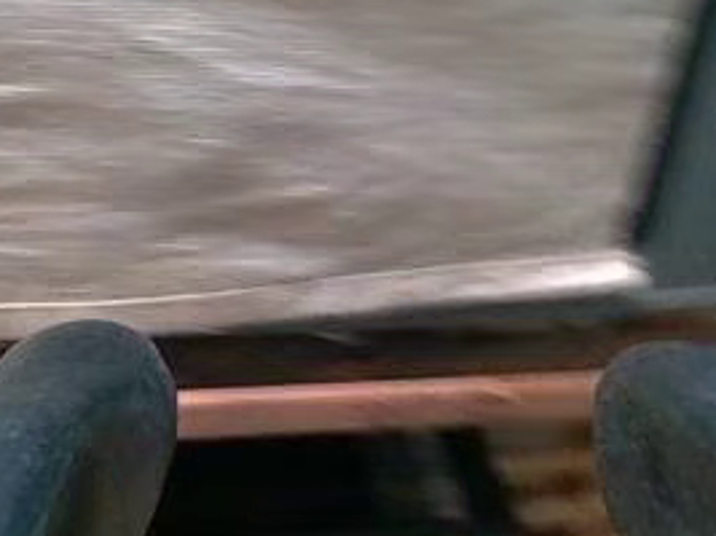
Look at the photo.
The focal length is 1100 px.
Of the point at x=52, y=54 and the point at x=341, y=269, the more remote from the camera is the point at x=341, y=269.
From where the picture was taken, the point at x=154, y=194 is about 0.304 m away.
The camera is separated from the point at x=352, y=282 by 0.339 m.
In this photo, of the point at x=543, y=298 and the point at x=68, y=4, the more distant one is the point at x=543, y=298.
